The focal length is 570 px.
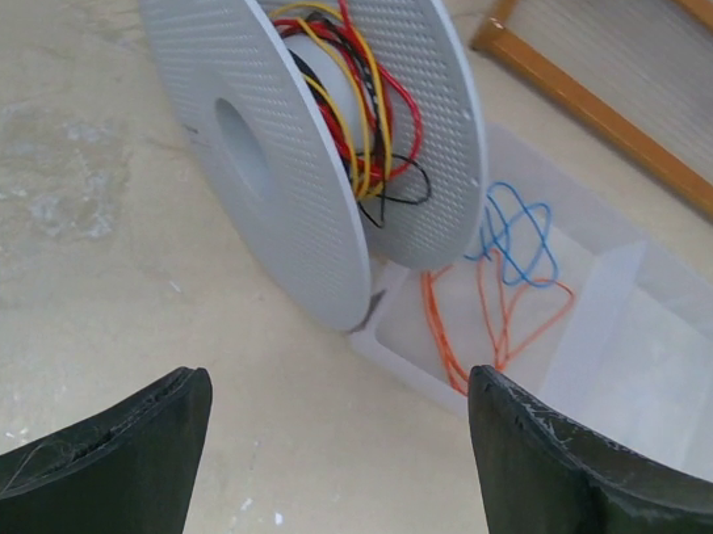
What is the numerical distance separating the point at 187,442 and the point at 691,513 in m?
0.11

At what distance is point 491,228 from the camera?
1.371ft

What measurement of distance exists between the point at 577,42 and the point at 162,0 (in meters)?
0.35

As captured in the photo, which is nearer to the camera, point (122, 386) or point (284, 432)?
point (122, 386)

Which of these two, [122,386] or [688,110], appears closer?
[122,386]

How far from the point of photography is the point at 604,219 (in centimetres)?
40.3

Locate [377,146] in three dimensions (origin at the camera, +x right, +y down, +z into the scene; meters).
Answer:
(0.010, -0.054, 0.257)

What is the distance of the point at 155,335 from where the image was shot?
34.2 cm

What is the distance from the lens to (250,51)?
0.657ft

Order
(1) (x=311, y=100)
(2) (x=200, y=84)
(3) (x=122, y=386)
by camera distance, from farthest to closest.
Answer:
1. (3) (x=122, y=386)
2. (2) (x=200, y=84)
3. (1) (x=311, y=100)

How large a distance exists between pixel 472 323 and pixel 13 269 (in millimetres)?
291

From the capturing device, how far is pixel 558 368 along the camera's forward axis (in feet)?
1.36

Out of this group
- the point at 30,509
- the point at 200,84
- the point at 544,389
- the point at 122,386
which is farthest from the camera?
the point at 544,389

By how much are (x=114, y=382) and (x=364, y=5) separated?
0.809ft

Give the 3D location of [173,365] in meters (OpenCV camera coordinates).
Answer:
(-0.110, 0.060, 0.341)

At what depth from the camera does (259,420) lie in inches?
13.76

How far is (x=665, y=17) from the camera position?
0.51m

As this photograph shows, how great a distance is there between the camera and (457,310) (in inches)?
15.63

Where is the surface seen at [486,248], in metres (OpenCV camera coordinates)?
(0.095, -0.013, 0.412)

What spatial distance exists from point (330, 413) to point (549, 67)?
1.028 ft

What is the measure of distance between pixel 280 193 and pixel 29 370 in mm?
188

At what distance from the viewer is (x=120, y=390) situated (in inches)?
13.00

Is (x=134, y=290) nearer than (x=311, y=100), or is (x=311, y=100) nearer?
(x=311, y=100)
